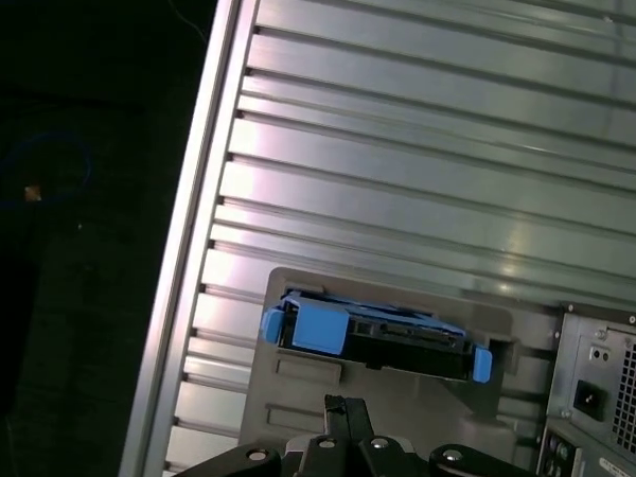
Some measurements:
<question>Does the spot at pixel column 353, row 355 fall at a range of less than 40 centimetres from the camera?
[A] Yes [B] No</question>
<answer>[A] Yes</answer>
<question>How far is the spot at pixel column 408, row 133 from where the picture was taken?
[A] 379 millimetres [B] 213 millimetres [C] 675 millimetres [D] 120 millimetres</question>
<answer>[A] 379 millimetres</answer>
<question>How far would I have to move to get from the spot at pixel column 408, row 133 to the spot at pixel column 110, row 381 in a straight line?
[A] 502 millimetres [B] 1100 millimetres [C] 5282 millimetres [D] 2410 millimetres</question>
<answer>[B] 1100 millimetres</answer>
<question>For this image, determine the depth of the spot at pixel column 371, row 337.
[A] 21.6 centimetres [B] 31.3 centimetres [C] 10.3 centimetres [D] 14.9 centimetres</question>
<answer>[A] 21.6 centimetres</answer>
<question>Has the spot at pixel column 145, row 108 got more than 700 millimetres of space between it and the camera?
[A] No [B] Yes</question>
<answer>[B] Yes</answer>
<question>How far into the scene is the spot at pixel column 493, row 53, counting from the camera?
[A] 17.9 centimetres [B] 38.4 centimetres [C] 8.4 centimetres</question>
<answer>[B] 38.4 centimetres</answer>
